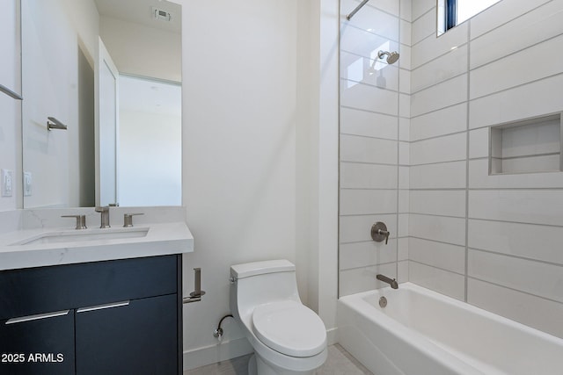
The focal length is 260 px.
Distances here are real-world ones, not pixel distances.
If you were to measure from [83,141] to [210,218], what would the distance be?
823 mm

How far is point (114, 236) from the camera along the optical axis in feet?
4.24

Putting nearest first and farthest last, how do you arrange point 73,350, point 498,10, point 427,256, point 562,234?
1. point 73,350
2. point 562,234
3. point 498,10
4. point 427,256

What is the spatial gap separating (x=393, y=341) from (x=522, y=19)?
1910 mm

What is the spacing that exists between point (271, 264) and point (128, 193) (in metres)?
0.96

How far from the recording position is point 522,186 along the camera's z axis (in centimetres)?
142

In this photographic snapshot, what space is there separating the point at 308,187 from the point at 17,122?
63.5 inches

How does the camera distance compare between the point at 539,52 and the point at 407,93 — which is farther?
the point at 407,93

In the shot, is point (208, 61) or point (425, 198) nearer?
point (208, 61)

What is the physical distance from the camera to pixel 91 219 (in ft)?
4.57

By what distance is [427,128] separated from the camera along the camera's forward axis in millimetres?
1949

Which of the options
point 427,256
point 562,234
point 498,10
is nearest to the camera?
point 562,234

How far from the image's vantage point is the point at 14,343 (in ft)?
2.61

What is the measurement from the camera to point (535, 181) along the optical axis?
1.37 meters

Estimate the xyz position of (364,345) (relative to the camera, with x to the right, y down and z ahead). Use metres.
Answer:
(0.51, 0.97, 1.56)

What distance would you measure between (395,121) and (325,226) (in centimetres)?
102

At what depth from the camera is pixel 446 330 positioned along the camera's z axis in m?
1.68

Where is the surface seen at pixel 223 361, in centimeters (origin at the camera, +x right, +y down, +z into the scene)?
(-37, 111, 163)

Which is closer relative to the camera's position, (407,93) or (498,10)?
(498,10)

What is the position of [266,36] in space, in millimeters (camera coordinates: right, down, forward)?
(-108, -1062, 1793)

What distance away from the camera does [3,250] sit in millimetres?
779

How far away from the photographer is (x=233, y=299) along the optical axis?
5.15ft

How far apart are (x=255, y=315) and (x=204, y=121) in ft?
3.89
